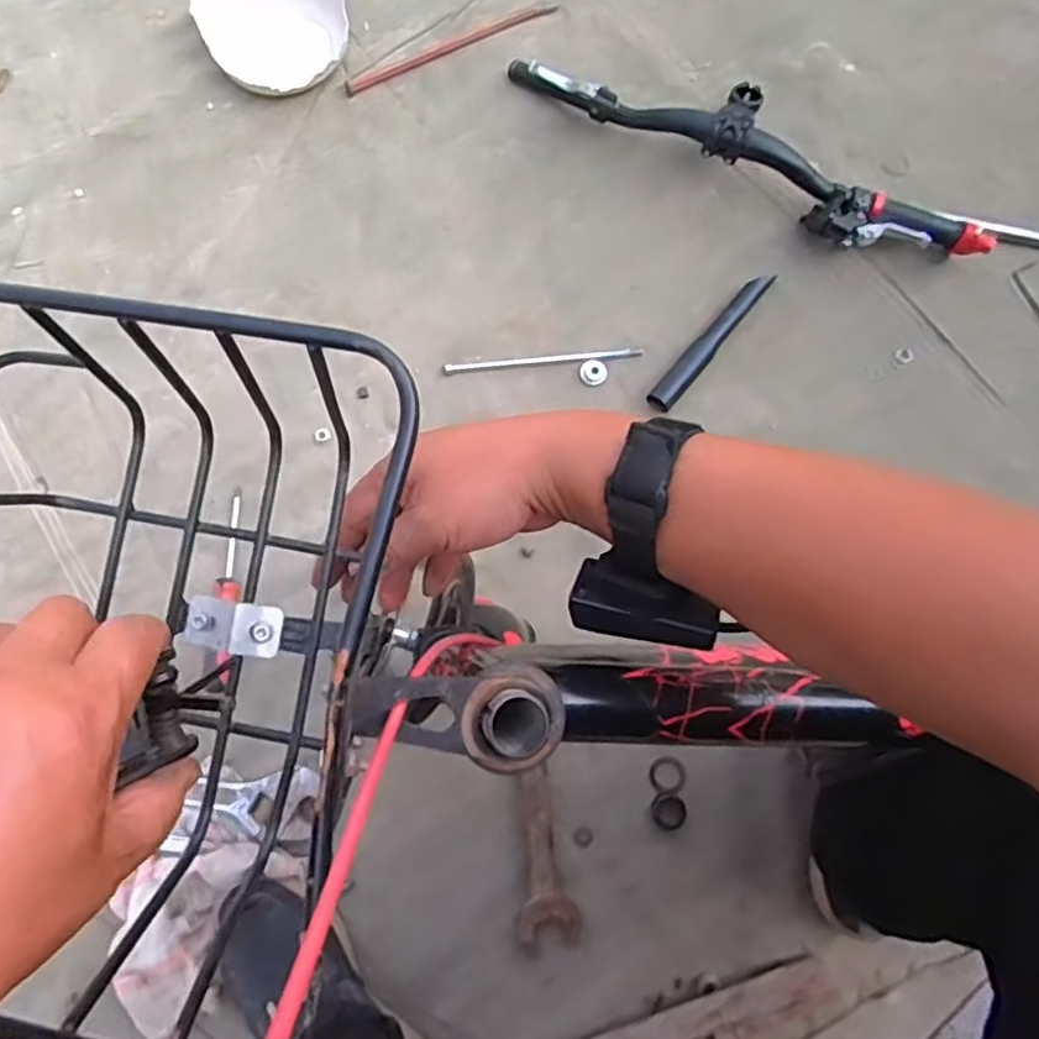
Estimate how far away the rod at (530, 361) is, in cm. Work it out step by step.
Endpoints: (442, 370), (644, 352)
Real span ≈ 22.8 cm
Span in pixels = √((644 - 442)² + (370 - 352)²) = 203 px
Focal length ≈ 730 px
Distance from the camera = focal length · real span / span in pixels = 730 · 22.8 / 203 = 82.0 cm
